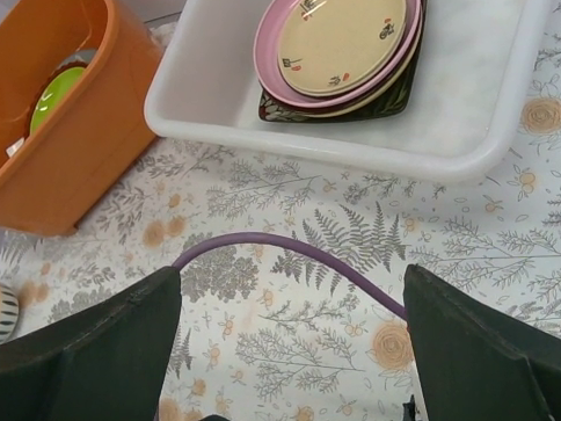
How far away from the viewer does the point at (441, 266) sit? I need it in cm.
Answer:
43.3 centimeters
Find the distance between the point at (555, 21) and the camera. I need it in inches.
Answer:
17.6 inches
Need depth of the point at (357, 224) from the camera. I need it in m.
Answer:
0.491 meters
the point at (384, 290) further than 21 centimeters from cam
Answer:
yes
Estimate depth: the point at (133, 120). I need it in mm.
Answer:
625 millimeters
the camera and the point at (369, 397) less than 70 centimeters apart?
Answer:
yes
